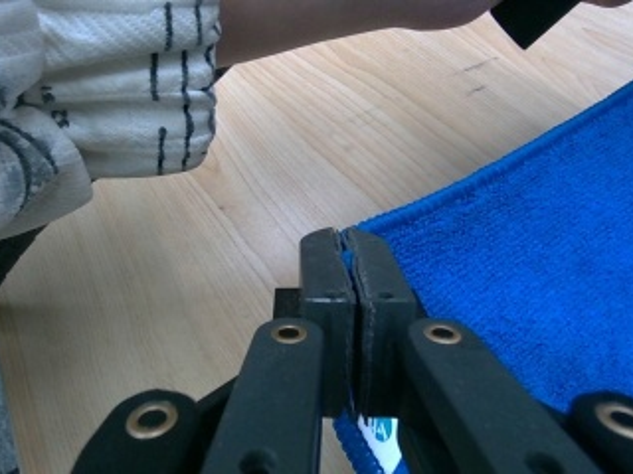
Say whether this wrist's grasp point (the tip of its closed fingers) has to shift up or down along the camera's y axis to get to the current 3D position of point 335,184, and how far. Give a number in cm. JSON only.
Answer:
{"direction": "up", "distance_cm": 3.5}

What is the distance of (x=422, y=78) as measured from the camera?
0.290 meters

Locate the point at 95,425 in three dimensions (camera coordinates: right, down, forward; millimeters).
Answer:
(-84, 72, 160)

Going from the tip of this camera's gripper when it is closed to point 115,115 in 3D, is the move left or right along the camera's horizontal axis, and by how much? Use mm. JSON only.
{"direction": "left", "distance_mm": 68}

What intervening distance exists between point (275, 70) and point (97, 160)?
191 mm

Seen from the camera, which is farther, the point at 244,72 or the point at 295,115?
the point at 244,72

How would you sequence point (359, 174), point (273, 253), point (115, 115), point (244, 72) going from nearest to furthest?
1. point (115, 115)
2. point (273, 253)
3. point (359, 174)
4. point (244, 72)

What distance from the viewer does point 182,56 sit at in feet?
0.433

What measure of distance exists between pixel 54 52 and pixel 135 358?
4.67 inches

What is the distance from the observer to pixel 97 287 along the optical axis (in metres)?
0.197

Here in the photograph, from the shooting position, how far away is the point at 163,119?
13.7 centimetres

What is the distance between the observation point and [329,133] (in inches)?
10.18

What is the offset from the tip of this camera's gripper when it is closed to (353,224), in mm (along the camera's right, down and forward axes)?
(13, -13, 104)

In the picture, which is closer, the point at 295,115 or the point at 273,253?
the point at 273,253

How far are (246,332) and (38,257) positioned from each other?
0.115 m

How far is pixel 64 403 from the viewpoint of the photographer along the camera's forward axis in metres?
0.165

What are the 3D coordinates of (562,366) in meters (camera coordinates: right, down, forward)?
(0.092, 0.049, 0.164)

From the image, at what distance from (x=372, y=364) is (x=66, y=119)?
0.378 feet

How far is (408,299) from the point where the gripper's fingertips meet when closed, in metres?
0.037

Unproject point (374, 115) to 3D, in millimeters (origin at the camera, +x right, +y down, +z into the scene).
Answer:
(36, -75, 268)

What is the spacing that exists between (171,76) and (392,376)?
0.358 feet

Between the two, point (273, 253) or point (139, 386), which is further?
point (273, 253)

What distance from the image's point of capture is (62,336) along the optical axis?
182mm

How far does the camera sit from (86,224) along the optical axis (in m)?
0.220

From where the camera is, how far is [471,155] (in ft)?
0.802

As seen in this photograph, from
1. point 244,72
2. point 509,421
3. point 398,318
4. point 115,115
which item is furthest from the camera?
point 244,72

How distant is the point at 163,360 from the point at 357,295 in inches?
4.89
